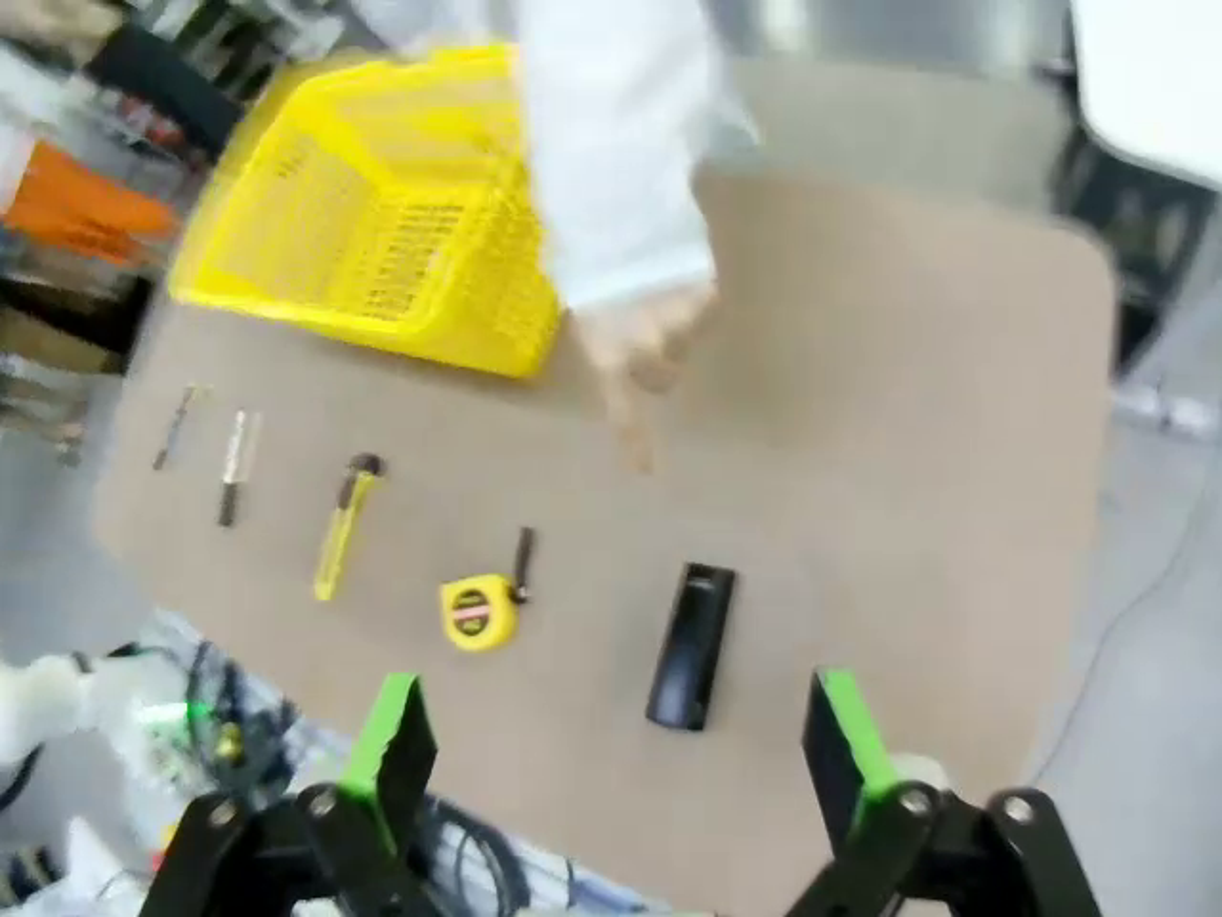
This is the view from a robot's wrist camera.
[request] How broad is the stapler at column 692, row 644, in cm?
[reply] roughly 3.8 centimeters
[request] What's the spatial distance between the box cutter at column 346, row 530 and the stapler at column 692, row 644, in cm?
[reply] roughly 35.7 centimeters
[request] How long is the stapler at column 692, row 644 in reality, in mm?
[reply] roughly 115 millimeters
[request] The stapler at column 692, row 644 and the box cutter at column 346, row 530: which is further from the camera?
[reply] the box cutter
